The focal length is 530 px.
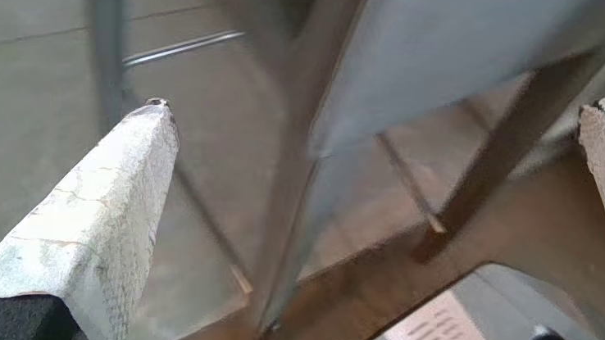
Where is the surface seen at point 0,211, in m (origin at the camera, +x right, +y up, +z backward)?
(-0.425, -0.058, -0.774)

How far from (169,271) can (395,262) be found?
14.17 inches

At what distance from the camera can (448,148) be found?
1.050 m

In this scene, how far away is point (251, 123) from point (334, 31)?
72.1cm

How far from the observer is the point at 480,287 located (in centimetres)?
63.5

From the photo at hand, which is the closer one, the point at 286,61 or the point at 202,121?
the point at 286,61

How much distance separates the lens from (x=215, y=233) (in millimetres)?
834

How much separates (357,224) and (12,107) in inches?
23.24

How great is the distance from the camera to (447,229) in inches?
30.04

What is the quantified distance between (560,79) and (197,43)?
716 millimetres

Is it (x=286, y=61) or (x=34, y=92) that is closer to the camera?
(x=286, y=61)

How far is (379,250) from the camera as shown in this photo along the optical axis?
34.86 inches

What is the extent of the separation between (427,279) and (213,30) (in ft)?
2.072

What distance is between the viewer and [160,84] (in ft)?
3.152

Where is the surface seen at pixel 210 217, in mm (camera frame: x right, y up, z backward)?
(-142, -73, -847)

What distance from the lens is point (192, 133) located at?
92.5 cm

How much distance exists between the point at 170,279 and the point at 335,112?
0.570 meters

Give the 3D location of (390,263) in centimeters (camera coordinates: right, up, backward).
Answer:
(14.8, -15.3, -87.8)

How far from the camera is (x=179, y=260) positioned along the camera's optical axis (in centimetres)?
79.7

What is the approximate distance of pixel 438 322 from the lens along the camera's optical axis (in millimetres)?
601
